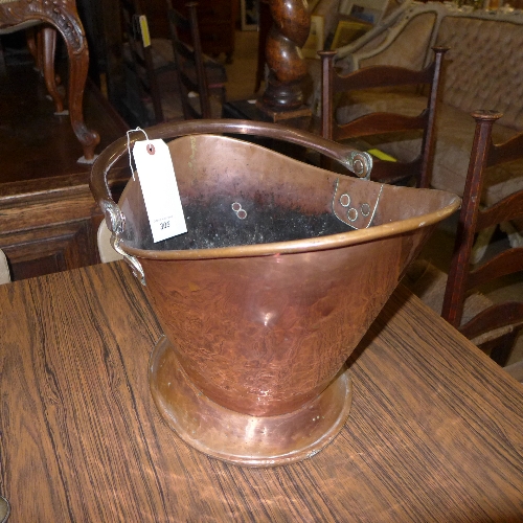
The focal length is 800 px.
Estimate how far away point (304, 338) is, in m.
0.795
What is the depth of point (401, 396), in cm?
97.8
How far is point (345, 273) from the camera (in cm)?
75.6
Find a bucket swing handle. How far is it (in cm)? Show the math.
Position in the image: (208, 128)
Endpoints: (89, 184), (367, 153)
Size in the image = sqrt((367 - 89)^2 + (184 - 153)^2) = 280 px
Physical size: about 34.1 cm
Depth = focal length * physical size / size in the image = 800 * 34.1 / 280 = 97.4 cm
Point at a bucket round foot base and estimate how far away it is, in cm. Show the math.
Position in the image: (245, 427)
Endpoints: (153, 398), (335, 435)
Size in the image = sqrt((335 - 153)^2 + (435 - 398)^2) = 186 px
Physical size: about 21.0 cm
Depth = focal length * physical size / size in the image = 800 * 21.0 / 186 = 90.3 cm
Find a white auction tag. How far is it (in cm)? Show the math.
Position in the image: (159, 188)
Endpoints: (148, 140), (171, 236)
Size in the image = sqrt((171 - 148)^2 + (236 - 140)^2) = 99 px
Physical size: about 11.8 cm
Depth = focal length * physical size / size in the image = 800 * 11.8 / 99 = 95.4 cm
